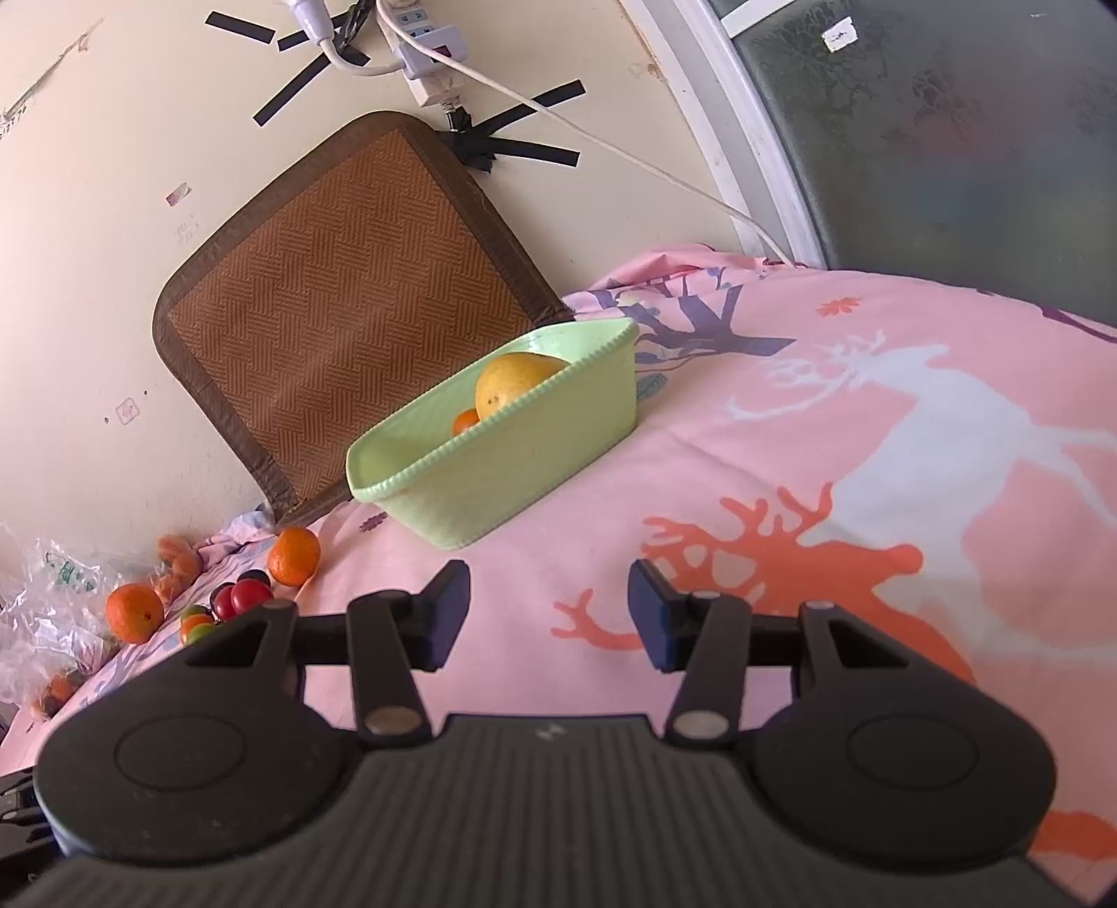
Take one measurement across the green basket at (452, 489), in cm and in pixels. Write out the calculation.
True size ≈ 14.5 cm
Edges: (384, 509), (633, 349)
Size in the image = √((633 − 384)² + (509 − 349)²) = 296 px
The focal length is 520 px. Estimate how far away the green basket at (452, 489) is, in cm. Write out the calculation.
Distance from the camera = focal length × true size / size in the image = 520 × 14.5 / 296 = 25.5 cm
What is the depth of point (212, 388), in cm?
49.2
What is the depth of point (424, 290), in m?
0.499
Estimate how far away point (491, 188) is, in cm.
50.3
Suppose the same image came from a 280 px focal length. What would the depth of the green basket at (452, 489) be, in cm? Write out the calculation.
Distance from the camera = focal length × true size / size in the image = 280 × 14.5 / 296 = 13.7 cm
